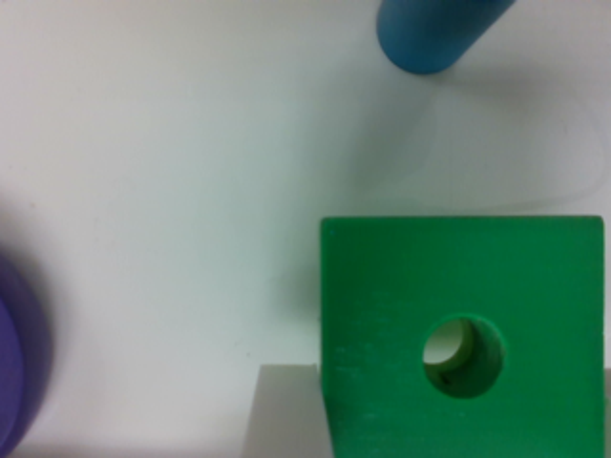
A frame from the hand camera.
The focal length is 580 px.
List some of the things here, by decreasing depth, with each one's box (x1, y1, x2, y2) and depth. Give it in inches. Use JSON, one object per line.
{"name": "purple round object", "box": [0, 258, 52, 456], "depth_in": 6.3}
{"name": "blue cylinder", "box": [378, 0, 516, 74], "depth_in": 5.7}

